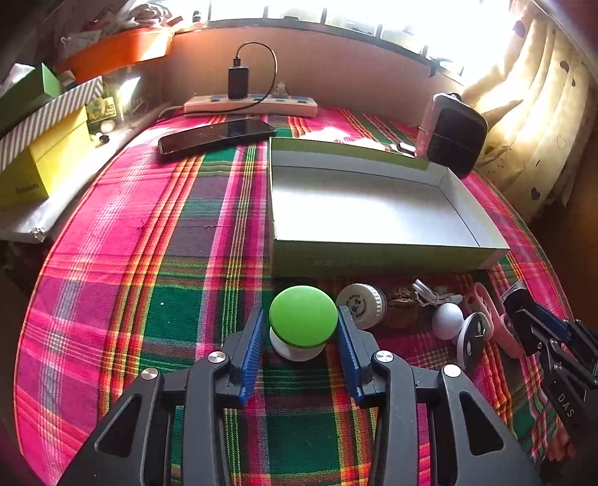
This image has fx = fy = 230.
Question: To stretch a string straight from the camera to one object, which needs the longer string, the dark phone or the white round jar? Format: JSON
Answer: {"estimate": "the dark phone"}

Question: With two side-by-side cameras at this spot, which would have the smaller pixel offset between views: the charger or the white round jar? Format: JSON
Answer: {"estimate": "the charger"}

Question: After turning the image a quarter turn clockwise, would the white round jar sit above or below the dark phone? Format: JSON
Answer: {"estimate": "below"}

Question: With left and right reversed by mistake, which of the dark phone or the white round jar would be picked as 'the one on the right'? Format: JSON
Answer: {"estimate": "the dark phone"}

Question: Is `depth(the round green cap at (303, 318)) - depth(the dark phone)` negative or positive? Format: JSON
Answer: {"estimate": "negative"}

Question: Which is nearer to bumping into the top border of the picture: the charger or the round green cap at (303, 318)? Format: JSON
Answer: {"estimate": "the charger"}

